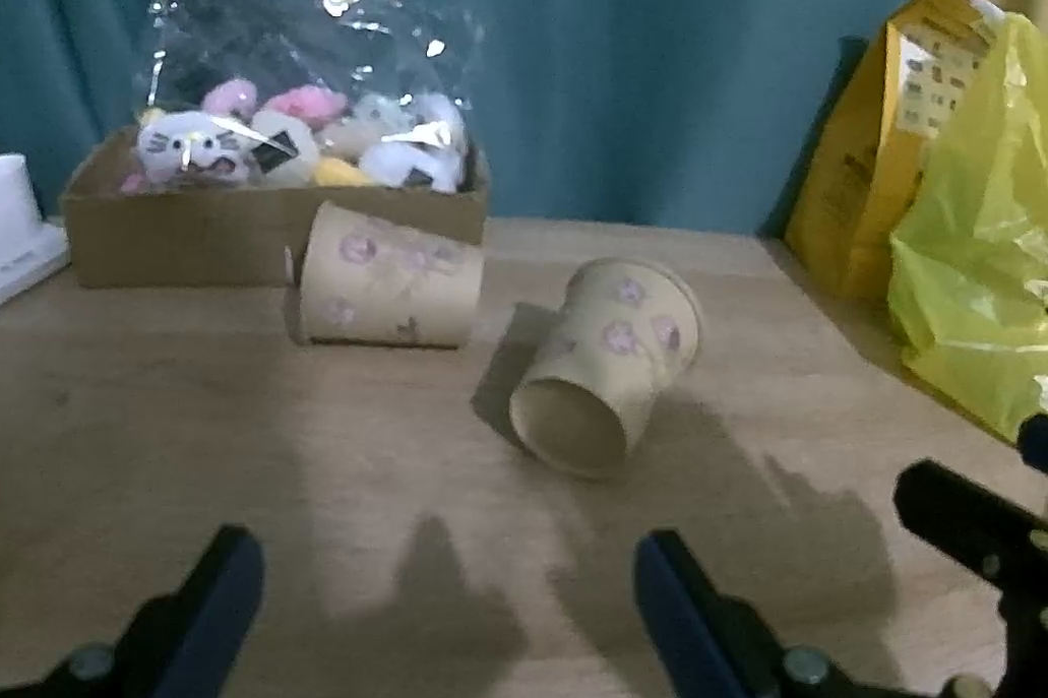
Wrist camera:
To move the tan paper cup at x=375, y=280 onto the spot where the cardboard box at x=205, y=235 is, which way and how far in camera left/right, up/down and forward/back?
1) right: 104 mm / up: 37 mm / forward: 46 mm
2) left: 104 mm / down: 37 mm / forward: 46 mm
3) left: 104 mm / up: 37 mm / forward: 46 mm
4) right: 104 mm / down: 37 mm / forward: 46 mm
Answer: 3
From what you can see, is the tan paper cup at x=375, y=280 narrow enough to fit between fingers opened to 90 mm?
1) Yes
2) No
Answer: 1
